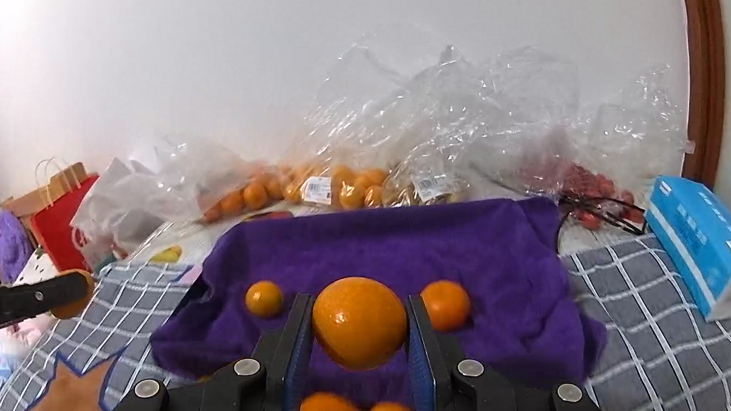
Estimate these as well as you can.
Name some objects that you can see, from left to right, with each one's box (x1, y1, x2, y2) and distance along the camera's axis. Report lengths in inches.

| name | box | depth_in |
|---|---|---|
| purple towel | [152, 199, 606, 407] | 8.8 |
| clear plastic bag | [465, 47, 580, 198] | 12.8 |

